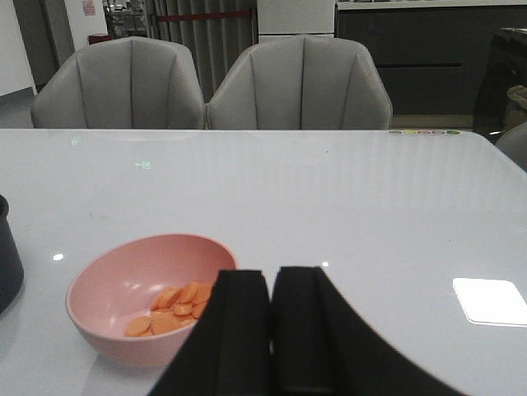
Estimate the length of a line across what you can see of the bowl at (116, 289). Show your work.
Real size ≈ 12.7 cm
Opposite edges: (99, 353), (182, 234)
Size in pixels = √((182 - 99)² + (353 - 234)²) = 145 px
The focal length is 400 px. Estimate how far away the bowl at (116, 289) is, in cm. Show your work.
Distance from the camera = focal length × real size / size in pixels = 400 × 12.7 / 145 = 35.0 cm
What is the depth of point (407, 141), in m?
0.79
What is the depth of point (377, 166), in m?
0.68
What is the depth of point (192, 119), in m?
1.09
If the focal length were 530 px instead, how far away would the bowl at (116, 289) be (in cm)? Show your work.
Distance from the camera = focal length × real size / size in pixels = 530 × 12.7 / 145 = 46.4 cm
